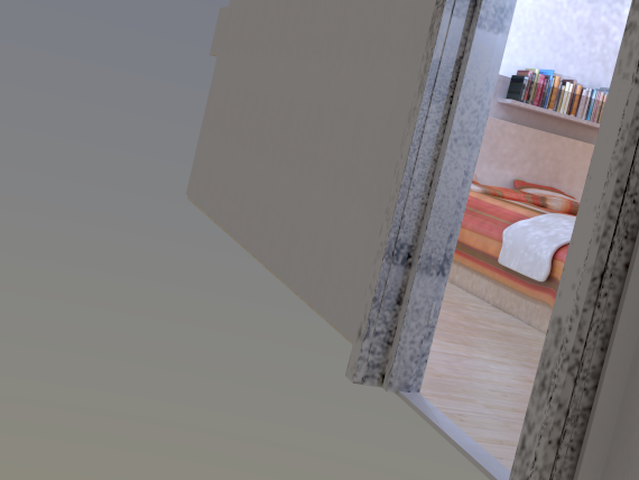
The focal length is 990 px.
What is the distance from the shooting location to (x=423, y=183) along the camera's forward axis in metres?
2.67

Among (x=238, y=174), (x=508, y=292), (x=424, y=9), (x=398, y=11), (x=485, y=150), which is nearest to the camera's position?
(x=424, y=9)

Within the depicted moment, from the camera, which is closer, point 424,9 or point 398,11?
point 424,9

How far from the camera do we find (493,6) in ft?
8.52

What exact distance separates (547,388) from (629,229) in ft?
1.11

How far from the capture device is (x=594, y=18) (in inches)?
284

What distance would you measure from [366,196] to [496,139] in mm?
3858

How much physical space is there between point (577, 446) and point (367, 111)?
1.91 m

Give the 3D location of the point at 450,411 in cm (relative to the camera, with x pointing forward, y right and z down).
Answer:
(263, 35, 45)

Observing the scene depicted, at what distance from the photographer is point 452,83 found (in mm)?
2638

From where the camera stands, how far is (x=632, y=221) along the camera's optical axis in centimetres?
183

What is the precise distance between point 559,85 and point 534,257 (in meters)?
3.02

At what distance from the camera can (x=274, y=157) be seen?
4668 millimetres

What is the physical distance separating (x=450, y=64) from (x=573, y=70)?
16.2 feet

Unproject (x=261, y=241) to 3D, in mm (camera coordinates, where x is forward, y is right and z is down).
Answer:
(4591, -260, 7)

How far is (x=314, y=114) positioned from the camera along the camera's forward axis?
4174mm

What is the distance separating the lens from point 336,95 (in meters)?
3.93

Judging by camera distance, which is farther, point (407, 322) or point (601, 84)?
point (601, 84)

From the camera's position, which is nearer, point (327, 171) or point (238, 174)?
point (327, 171)

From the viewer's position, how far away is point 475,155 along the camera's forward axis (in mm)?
2672

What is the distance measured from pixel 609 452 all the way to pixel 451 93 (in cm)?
113

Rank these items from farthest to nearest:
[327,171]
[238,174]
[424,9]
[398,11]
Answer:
[238,174], [327,171], [398,11], [424,9]

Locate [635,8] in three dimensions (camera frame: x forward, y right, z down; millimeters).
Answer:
(1745, 569, -419)
